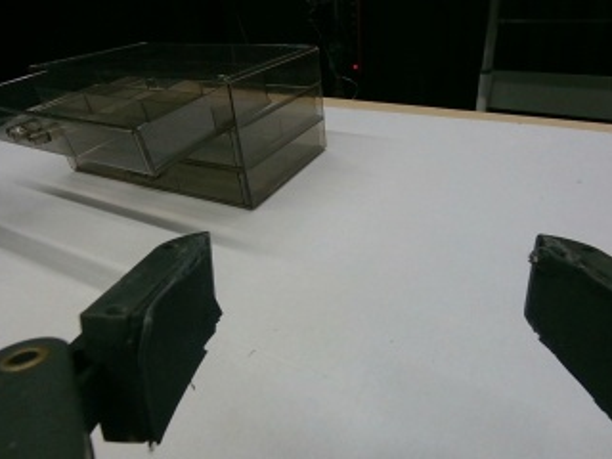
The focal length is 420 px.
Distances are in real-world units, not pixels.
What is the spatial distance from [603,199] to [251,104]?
27.7 cm

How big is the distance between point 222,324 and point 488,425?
144mm

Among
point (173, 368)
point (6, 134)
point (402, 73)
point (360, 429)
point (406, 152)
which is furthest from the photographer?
point (402, 73)

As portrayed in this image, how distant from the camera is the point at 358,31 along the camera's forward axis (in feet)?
6.621

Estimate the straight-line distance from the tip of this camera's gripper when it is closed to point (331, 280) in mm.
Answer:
150

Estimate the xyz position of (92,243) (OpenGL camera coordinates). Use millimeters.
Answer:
(-161, -11, -325)

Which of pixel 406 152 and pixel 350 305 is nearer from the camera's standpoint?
pixel 350 305

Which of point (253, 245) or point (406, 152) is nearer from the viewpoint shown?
point (253, 245)

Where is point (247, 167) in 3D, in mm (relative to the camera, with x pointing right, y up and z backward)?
(-44, 48, -324)

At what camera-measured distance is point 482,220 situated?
29.5 centimetres

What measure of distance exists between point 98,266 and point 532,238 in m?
0.300

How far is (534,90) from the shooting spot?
141.9 cm

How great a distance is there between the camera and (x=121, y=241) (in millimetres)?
324

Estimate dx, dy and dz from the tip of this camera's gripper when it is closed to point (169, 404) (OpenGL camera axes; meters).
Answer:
(-0.040, -0.024, 0.037)

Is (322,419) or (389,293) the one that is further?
(389,293)

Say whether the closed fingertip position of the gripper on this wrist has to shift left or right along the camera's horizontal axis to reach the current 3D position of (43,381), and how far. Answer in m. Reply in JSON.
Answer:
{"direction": "left", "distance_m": 0.051}

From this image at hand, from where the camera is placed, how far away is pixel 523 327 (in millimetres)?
210

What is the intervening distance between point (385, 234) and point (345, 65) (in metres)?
2.053

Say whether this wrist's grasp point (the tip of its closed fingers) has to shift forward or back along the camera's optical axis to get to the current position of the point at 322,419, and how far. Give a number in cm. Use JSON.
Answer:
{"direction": "forward", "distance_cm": 7.1}

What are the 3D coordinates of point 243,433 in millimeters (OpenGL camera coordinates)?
(-26, -88, -181)

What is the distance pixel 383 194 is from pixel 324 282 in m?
0.117

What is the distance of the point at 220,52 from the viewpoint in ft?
1.356

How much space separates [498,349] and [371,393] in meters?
0.068

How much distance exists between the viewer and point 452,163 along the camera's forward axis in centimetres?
37.9

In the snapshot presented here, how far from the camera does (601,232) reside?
26.9cm

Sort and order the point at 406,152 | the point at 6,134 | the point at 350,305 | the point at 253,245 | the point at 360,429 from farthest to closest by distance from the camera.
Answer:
the point at 406,152
the point at 6,134
the point at 253,245
the point at 350,305
the point at 360,429

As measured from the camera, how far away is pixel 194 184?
36.3 centimetres
